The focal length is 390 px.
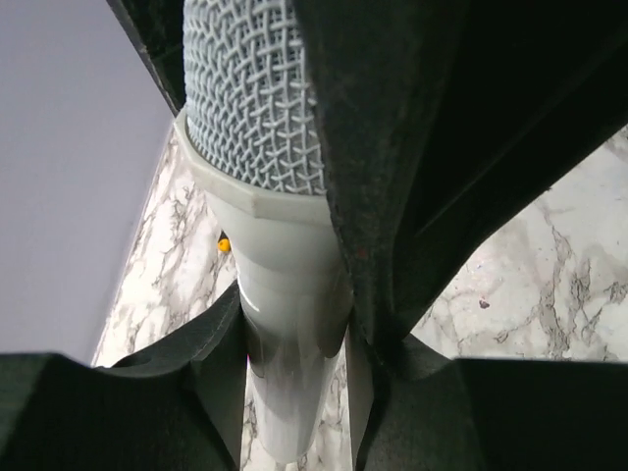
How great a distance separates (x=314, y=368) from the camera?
0.123 m

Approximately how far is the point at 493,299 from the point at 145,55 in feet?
1.189

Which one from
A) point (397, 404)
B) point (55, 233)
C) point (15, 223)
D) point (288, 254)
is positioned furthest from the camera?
point (55, 233)

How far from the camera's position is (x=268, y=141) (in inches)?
2.53

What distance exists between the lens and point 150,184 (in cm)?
71.2

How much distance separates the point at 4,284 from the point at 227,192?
621 mm

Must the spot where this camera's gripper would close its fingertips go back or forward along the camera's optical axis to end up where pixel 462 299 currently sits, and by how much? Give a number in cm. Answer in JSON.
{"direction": "forward", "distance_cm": 22.7}

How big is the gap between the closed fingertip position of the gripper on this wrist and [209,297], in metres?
0.420

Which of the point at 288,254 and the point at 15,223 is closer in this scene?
the point at 288,254

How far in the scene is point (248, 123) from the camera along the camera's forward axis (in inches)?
2.49

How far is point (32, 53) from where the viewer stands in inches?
22.15

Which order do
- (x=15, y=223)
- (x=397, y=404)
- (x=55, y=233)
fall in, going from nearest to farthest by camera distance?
(x=397, y=404) < (x=15, y=223) < (x=55, y=233)

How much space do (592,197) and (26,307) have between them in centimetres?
71.5

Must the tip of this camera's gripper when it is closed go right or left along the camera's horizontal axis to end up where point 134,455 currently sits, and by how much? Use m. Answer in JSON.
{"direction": "left", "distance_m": 0.020}

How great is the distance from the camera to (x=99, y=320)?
0.634 m

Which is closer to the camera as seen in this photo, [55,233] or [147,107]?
[55,233]

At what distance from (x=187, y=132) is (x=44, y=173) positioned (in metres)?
0.631

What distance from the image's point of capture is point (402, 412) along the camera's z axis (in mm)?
54

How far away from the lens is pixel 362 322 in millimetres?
81

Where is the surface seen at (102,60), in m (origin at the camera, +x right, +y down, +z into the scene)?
(-0.366, -0.307, 0.648)

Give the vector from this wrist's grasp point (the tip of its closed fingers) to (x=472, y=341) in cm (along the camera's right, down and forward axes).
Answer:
(15.2, 7.6, 21.0)

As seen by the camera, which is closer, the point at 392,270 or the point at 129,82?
the point at 392,270

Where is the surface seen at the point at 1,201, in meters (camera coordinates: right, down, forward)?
(-0.438, -0.054, 0.527)

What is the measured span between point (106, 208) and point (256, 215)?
0.674 metres

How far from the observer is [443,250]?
69mm

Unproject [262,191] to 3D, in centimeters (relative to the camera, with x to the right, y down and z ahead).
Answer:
(-1.0, -0.9, 6.9)

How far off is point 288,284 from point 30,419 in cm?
5.7
